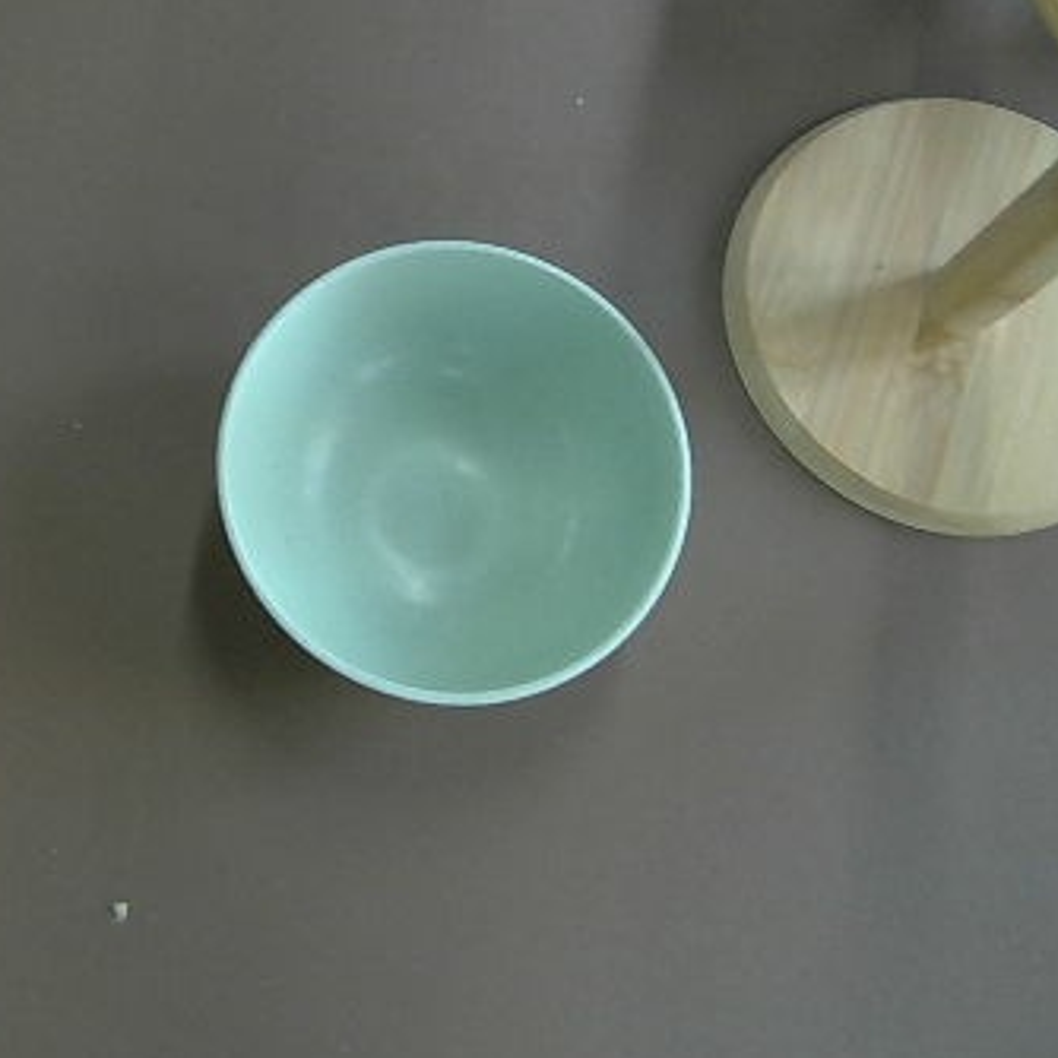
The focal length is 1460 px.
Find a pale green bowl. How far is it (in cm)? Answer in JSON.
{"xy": [454, 473], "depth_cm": 46.1}
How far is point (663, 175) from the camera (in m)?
0.506
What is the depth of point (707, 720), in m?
0.451
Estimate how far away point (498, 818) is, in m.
0.442
